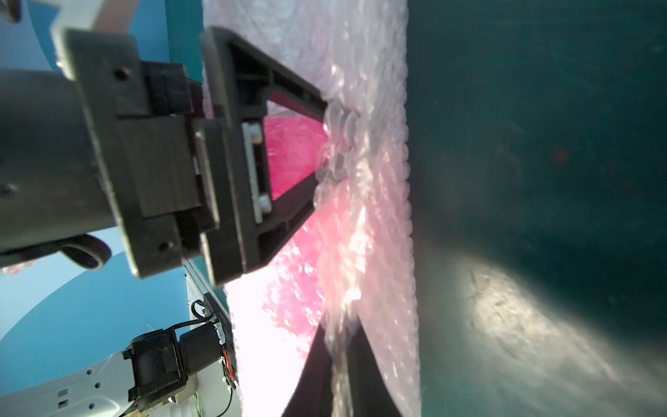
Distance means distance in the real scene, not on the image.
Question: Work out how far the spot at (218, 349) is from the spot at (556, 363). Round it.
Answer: around 48 cm

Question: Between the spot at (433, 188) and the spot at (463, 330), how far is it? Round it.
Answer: around 7 cm

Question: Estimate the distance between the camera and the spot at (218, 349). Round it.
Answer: around 42 cm

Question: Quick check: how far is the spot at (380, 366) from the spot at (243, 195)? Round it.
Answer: around 7 cm

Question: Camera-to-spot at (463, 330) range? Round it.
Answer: around 12 cm

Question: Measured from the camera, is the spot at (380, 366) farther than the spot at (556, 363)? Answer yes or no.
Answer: no

